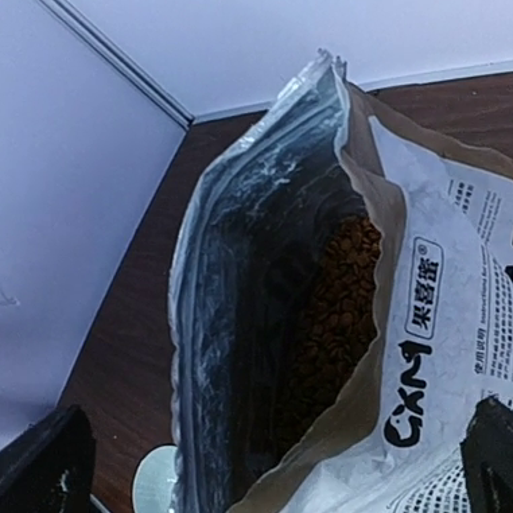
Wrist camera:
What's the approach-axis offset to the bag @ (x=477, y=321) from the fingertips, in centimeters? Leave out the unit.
7.5
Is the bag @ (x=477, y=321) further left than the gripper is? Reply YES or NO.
NO
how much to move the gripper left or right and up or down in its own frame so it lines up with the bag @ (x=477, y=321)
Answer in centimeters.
right: 8.5, down: 3.3
